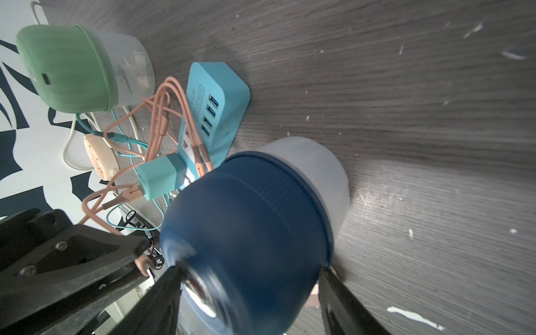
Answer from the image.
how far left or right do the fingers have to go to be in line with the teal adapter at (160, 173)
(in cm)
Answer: 10.6 centimeters to the left.
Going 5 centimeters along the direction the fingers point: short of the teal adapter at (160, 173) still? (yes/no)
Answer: Yes.
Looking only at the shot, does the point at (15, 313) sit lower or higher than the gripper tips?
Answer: Lower.
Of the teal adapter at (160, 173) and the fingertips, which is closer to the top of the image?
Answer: The teal adapter at (160, 173).
